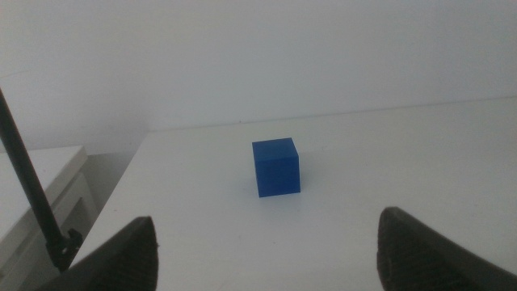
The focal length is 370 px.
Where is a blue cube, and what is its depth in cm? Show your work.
Position in the image: (276, 167)
Endpoints: (274, 140), (280, 194)
Apparent span = √((280 − 274)² + (194 − 140)²) = 54 px
Real span ≈ 6.6 cm
Distance = focal length × real span / apparent span = 370 × 6.6 / 54 = 45.2 cm
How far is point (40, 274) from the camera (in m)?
0.469
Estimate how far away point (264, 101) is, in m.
0.628
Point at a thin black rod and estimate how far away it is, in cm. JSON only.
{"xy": [29, 182], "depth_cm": 40.8}
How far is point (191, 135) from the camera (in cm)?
62.6
